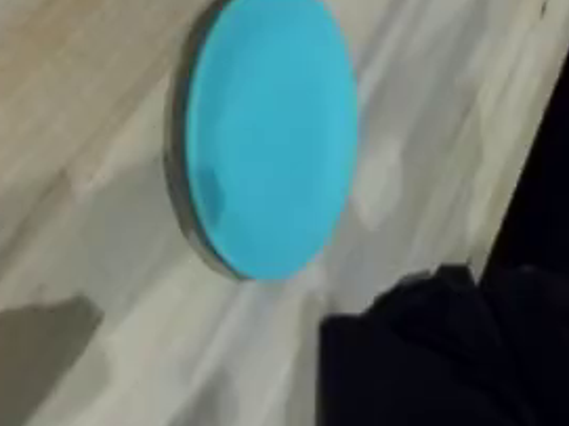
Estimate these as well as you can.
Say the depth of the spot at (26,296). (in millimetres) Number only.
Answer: 212
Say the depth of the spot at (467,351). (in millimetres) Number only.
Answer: 154
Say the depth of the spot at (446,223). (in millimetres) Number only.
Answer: 472
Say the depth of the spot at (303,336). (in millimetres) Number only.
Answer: 341
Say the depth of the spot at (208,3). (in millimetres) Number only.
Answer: 264
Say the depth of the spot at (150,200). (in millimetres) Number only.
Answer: 249
